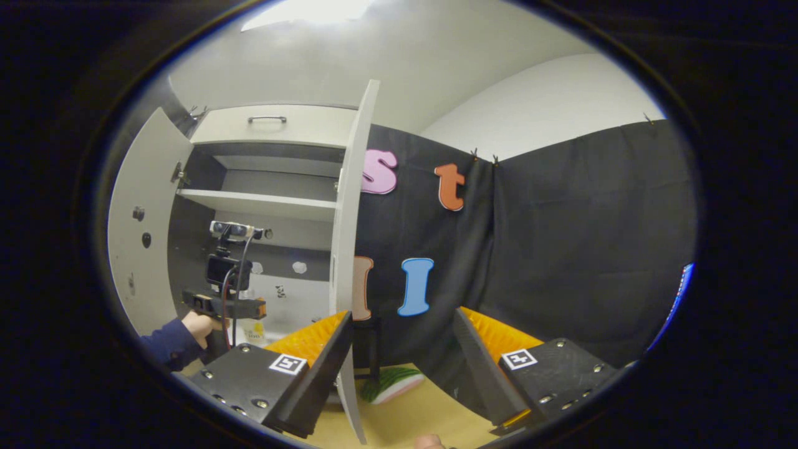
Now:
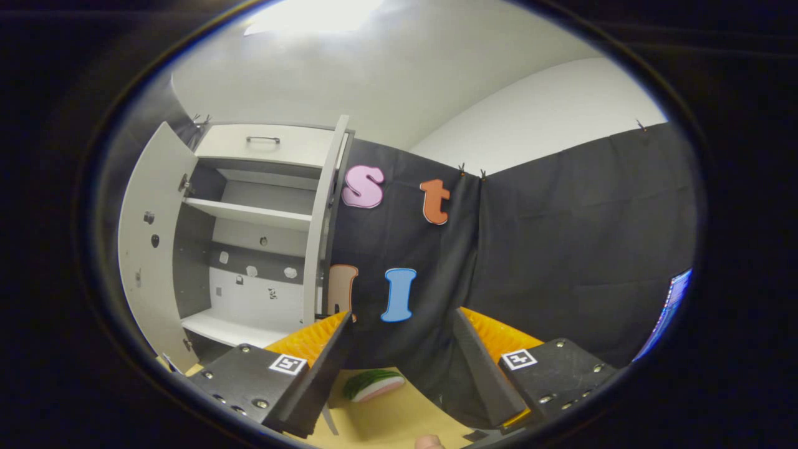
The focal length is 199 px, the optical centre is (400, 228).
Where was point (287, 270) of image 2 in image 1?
[295, 265]
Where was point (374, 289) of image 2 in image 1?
[390, 281]
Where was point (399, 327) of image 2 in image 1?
[416, 321]
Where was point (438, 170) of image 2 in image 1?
[451, 155]
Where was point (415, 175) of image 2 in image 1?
[428, 159]
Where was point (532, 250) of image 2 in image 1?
[551, 238]
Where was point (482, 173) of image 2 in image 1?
[495, 159]
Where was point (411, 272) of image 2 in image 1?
[428, 262]
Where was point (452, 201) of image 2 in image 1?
[467, 187]
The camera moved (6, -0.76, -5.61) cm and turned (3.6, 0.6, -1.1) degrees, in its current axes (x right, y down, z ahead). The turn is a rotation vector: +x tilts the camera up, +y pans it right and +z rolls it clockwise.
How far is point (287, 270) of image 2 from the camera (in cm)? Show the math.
Match in image 1: (295, 265)
Lens distortion: too large to triangulate
Depth ≈ 62.2 cm
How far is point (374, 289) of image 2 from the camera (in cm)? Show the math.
Match in image 1: (390, 281)
Lens distortion: too large to triangulate
Depth ≈ 84.1 cm
